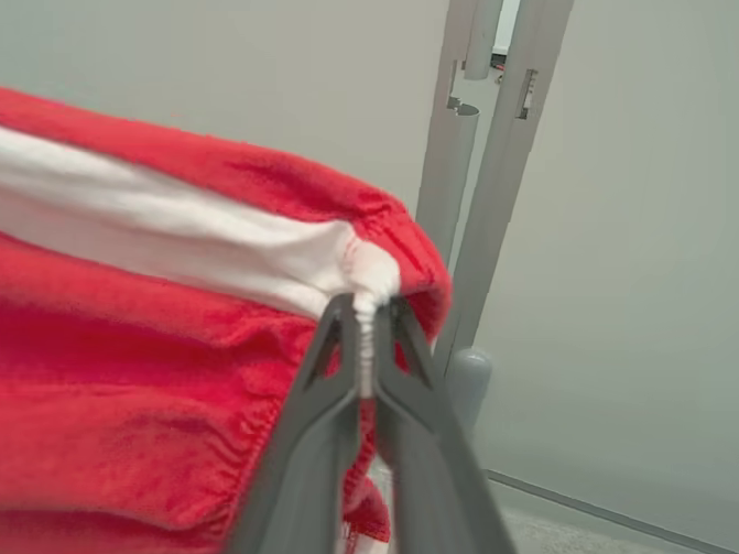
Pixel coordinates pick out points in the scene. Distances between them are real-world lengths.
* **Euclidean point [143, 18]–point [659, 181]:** 40.6 cm.
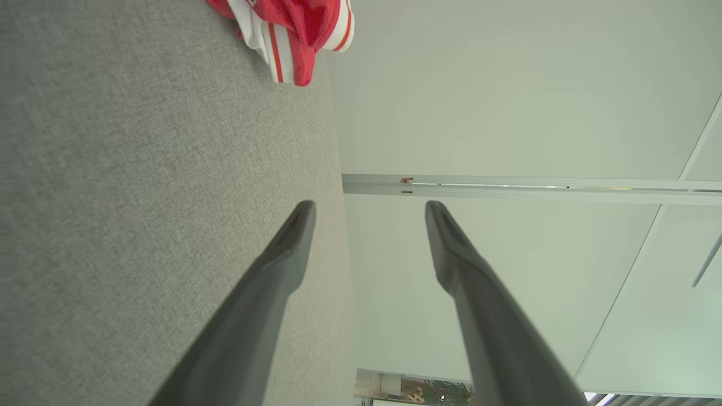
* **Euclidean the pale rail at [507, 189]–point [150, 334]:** 84.0 cm.
